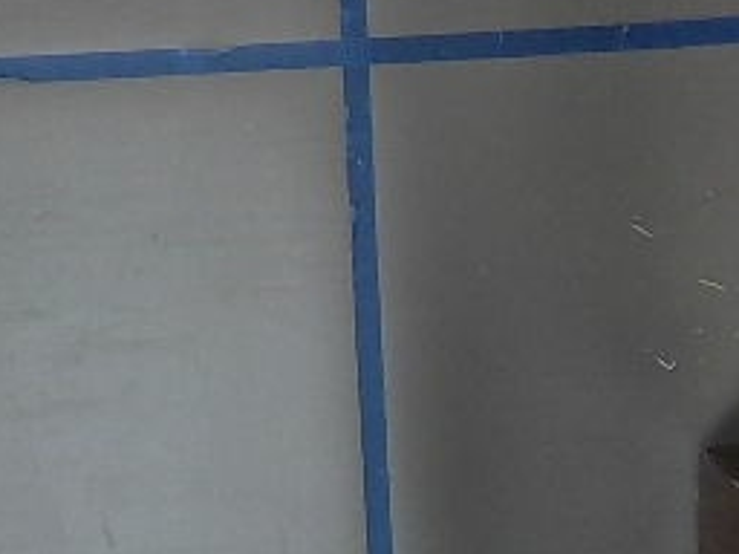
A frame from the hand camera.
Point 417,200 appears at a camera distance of 50.3 cm.
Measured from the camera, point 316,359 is 50.9 cm away.
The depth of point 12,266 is 50.5 cm.
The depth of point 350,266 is 50.6 cm.
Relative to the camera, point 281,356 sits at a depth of 50.9 cm.
